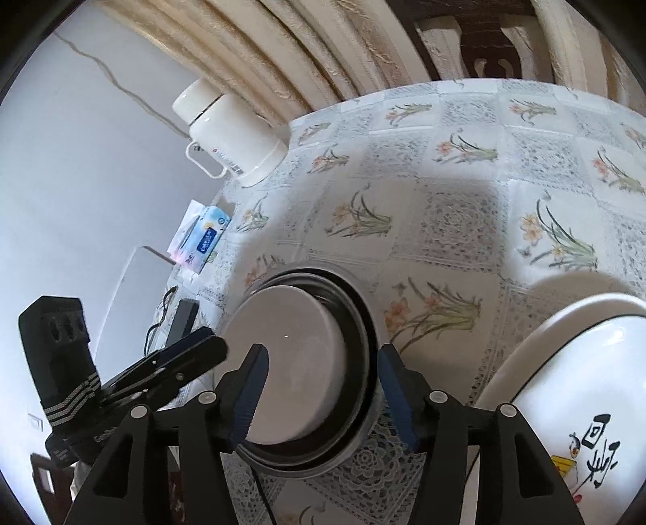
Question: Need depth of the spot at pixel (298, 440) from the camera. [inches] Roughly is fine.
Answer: 5 in

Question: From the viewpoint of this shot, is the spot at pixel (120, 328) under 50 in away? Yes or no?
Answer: yes

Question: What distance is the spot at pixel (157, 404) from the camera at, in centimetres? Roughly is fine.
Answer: 11 cm

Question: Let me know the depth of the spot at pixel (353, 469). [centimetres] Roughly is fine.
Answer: 15 cm

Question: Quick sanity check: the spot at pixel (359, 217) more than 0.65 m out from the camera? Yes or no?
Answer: no

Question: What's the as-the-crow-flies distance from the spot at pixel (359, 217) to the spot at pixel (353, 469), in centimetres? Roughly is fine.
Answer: 24 cm

